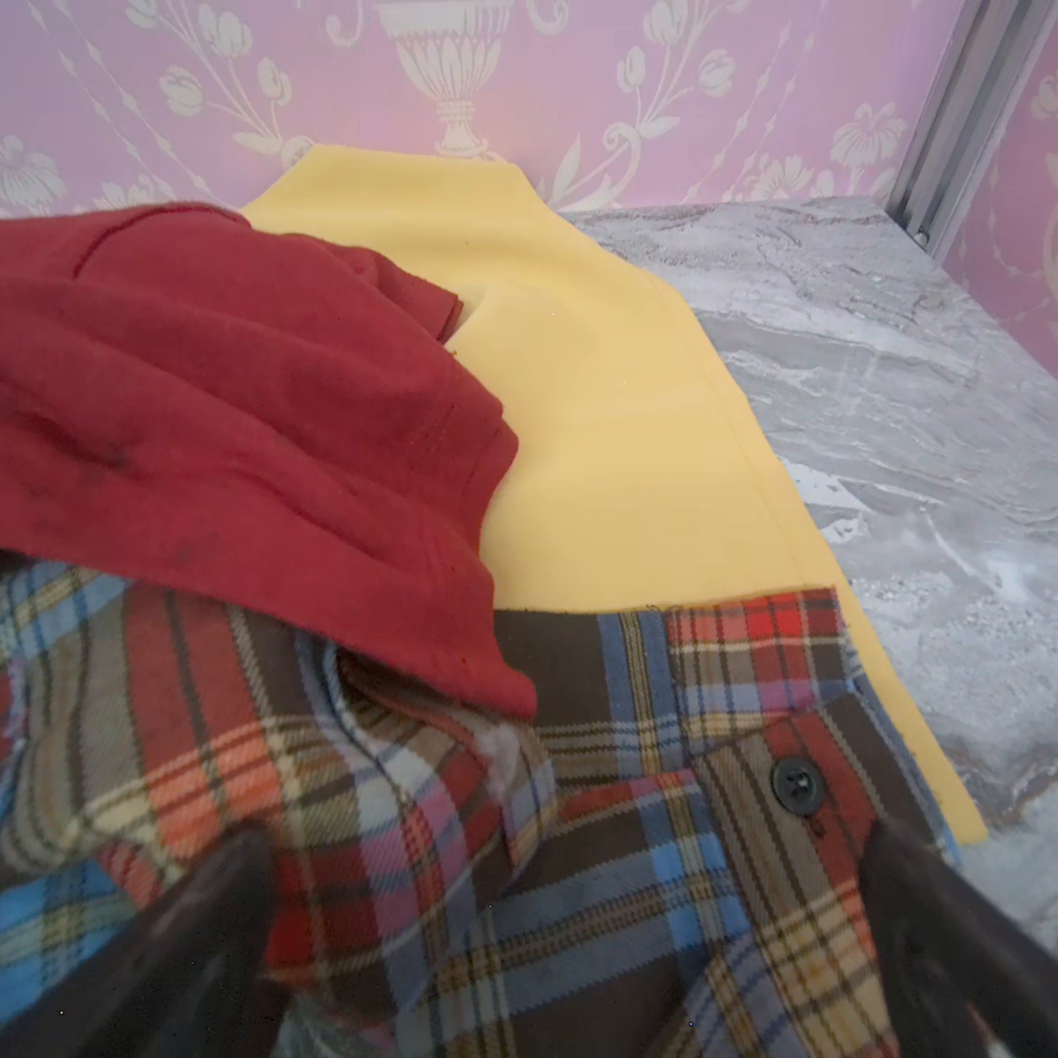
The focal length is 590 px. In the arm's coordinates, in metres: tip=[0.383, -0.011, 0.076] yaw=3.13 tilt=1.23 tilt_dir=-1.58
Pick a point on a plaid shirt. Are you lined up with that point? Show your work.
Plaid shirt: pixel (353, 825)
Spot straight below the gripper: (557, 930)
Offset right in the picture ≈ -0.033 m
Offset up in the picture ≈ 0.004 m
Picture right, in the arm's axes = (cos(yaw), sin(yaw)) = (cos(3.13), sin(3.13)) = (-1.000, 0.012)
Picture up, in the arm's axes = (-sin(yaw), cos(yaw)) = (-0.012, -1.000)
Move = offset right × picture right + offset up × picture up = -0.033 × (-1.000, 0.012) + 0.004 × (-0.012, -1.000) = (0.033, -0.004) m
Goal = tip + move = (0.383, -0.011) + (0.033, -0.004) = (0.416, -0.015) m
Length of the move = √(0.033² + (-0.004)²) = 0.033 m
Lined up (within 0.02 m)? 0.033 ≥ 0.02, so no
